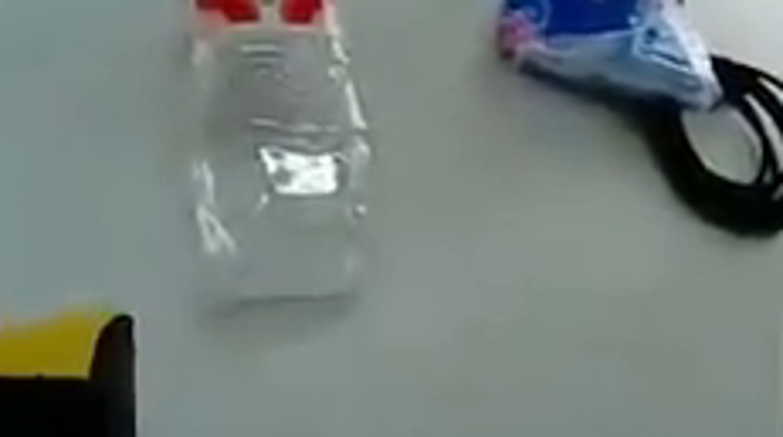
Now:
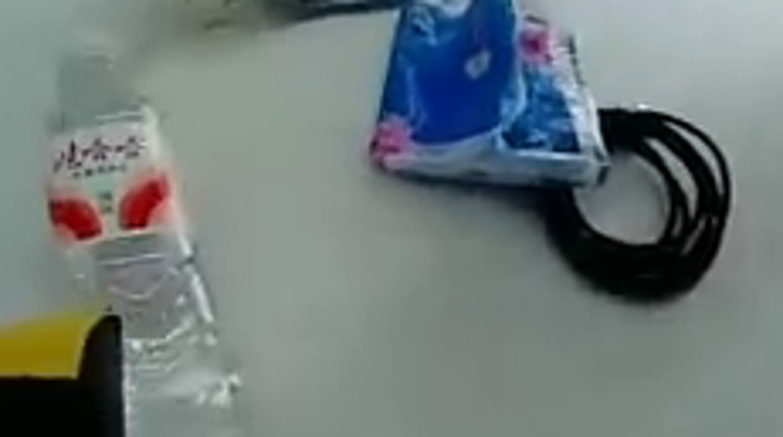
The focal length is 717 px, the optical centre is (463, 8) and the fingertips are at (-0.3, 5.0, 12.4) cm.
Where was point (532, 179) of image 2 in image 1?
[650, 94]
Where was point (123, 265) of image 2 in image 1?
[276, 53]
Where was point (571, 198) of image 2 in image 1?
[679, 123]
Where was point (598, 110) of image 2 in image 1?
[708, 53]
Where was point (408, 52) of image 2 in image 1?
out of view
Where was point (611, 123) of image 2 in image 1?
[718, 68]
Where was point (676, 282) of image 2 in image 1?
[766, 225]
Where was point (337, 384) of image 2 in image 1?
[453, 245]
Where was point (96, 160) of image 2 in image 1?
out of view
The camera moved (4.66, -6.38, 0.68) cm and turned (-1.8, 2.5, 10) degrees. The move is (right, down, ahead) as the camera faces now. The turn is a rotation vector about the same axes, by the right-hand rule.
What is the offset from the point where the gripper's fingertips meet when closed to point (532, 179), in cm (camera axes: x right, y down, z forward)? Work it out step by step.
Same point in image 1: (650, 94)
Lens distortion: small
Without the rotation = (650, 94) rotated by (1.8, -2.5, -10) degrees = (627, 40)
Disparity in y = 40 - 179 = -139 px
Pixels from centre = 40 - 8 = 32 px
Depth = (focal length * move down - pixels from centre * move ahead) / disparity = (717 * (-6.38) - 32 * 0.68) / (-139) = (-4574.46 - 21.76) / (-139) = -4596.22 / (-139) = 33.1 cm
Right of the camera ≈ 3.3 cm
Down from the camera ≈ 8.1 cm
From the fingertips = (right, down, depth) - fingertips = (3.3, 8.1, 33.1) - (-0.3, 5.0, 12.4) = (3.6, 3.1, 20.7) cm
If I closed now, would that point be between the fingertips? no
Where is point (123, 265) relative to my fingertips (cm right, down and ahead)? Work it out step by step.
Same point in image 1: (276, 53)
Lens distortion: too large to triangulate
Depth by eye ≈ 19.8 cm
Right of the camera ≈ -10.7 cm
Down from the camera ≈ 8.2 cm
From the fingertips = (right, down, depth) - fingertips = (-10.7, 8.2, 19.8) - (-0.3, 5.0, 12.4) = (-10.4, 3.2, 7.4) cm
If I closed now, would that point be between the fingertips? no
